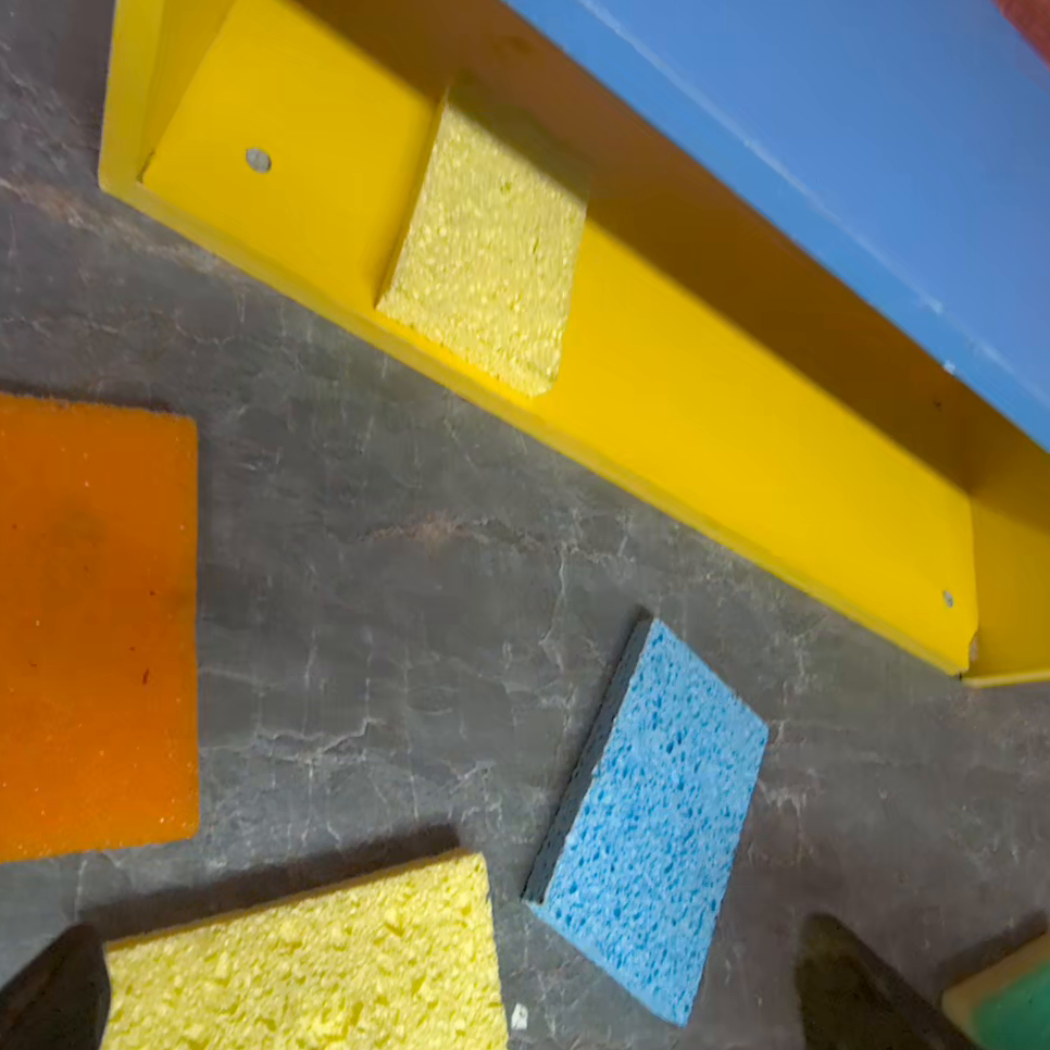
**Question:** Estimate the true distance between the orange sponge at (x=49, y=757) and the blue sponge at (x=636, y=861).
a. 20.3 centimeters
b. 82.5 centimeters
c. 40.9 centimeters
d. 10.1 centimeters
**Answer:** a. 20.3 centimeters

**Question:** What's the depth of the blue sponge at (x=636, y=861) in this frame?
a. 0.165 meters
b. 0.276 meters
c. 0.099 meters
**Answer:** b. 0.276 meters

